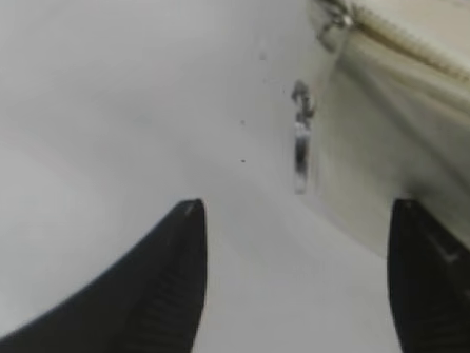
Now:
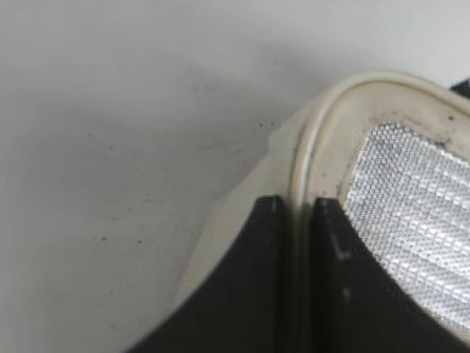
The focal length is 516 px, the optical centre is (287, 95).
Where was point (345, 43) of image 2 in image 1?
out of view
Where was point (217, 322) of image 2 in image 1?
on the gripper
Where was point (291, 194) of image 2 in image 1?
moved
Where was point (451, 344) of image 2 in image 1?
on the gripper
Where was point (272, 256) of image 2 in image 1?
on the gripper
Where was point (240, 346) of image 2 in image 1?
on the gripper
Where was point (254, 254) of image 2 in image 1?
on the gripper
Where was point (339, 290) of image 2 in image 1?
on the gripper
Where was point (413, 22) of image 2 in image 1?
out of view
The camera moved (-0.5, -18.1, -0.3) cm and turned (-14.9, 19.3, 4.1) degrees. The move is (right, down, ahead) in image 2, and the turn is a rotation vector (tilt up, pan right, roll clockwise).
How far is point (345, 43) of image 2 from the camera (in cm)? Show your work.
Same point in image 1: out of view, so can't triangulate
Estimated depth ~ 24.4 cm
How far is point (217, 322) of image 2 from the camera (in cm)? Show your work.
Same point in image 1: it moves with the camera, so can't triangulate
Estimated depth ~ 7.1 cm
